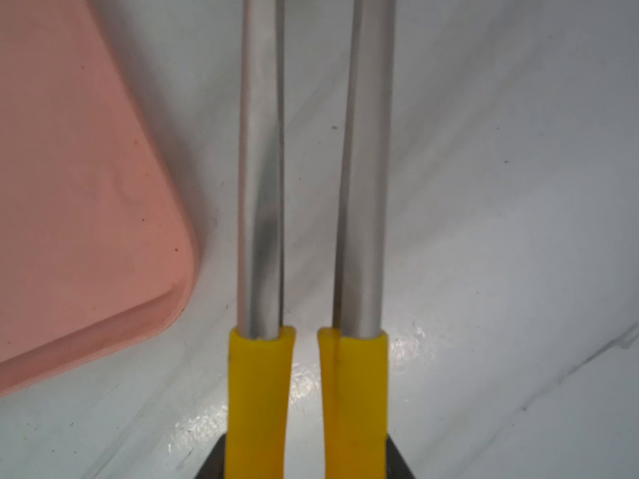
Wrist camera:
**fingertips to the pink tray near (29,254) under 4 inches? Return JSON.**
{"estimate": false}

